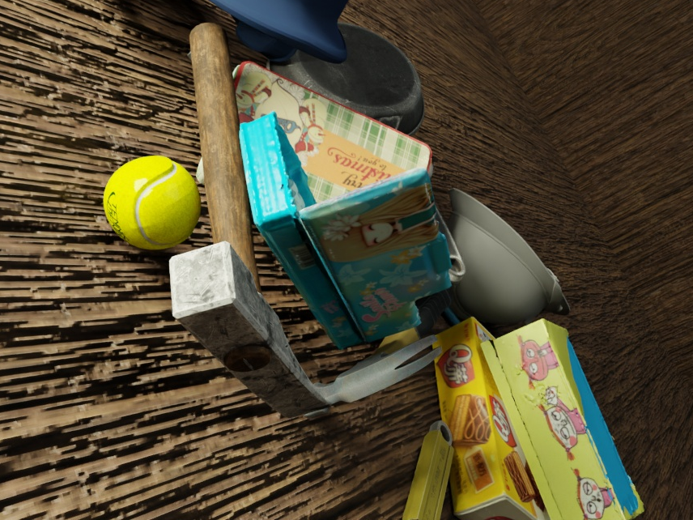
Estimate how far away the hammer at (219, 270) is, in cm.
56.5
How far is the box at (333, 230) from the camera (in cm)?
58.4
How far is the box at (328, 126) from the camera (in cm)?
67.8
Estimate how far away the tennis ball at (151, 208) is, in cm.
52.2
